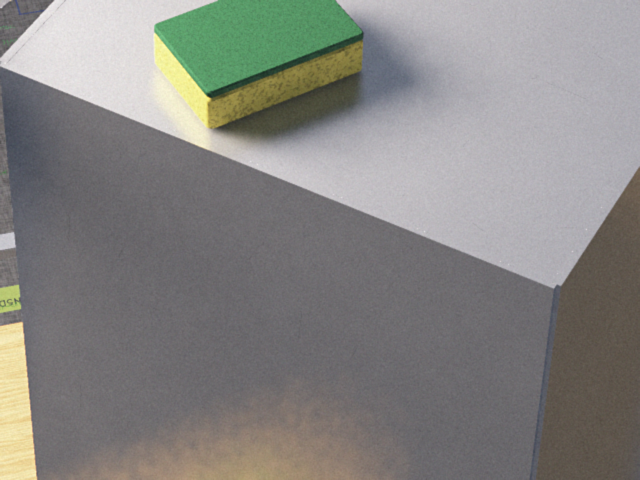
Check: the sponge at (255, 53) nearer than 120 cm to camera? Reply YES or NO.

NO

how far away is the point at (297, 61) from the camera in this shot

162 cm

Is the camera closer to the point at (61, 416) than to the point at (589, 191)? Reply YES or NO.

NO

